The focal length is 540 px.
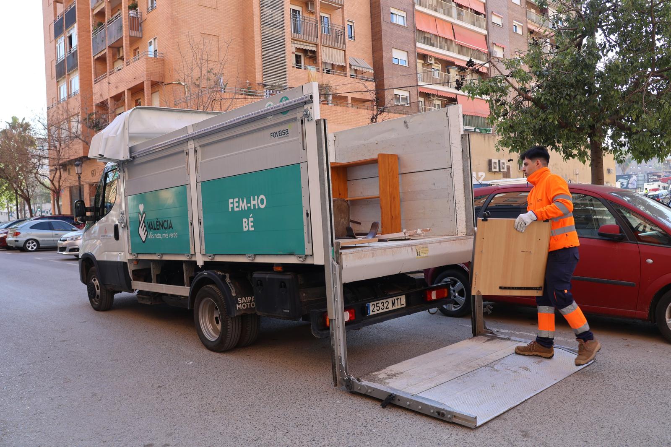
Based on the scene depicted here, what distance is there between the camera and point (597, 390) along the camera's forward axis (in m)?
4.30

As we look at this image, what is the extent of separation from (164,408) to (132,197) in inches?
155

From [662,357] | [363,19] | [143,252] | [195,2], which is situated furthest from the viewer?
[363,19]

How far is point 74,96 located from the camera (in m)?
33.6

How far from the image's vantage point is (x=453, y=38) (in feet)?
119

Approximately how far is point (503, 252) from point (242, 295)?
2.64 m

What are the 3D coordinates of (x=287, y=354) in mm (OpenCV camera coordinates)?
(-518, 1410, 5824)

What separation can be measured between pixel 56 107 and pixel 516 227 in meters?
37.5

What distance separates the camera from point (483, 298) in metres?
7.11

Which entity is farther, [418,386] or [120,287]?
[120,287]

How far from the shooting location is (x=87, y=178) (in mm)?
33250

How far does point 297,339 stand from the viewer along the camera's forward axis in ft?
21.3

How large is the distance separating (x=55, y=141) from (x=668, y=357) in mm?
34211

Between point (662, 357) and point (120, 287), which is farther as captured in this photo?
point (120, 287)

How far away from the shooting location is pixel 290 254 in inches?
191

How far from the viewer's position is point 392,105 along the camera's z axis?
31.5 metres

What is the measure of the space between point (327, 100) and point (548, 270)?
24.3 metres

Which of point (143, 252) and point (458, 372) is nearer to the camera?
point (458, 372)

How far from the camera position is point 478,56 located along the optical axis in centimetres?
3922

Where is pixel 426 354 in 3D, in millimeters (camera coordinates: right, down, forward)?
(882, 1271, 5215)

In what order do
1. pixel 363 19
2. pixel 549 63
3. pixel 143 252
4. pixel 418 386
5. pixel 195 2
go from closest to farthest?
1. pixel 418 386
2. pixel 143 252
3. pixel 549 63
4. pixel 195 2
5. pixel 363 19

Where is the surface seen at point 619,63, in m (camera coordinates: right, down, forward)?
(5.45, -3.07, 10.36)

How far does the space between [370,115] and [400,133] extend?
23789mm
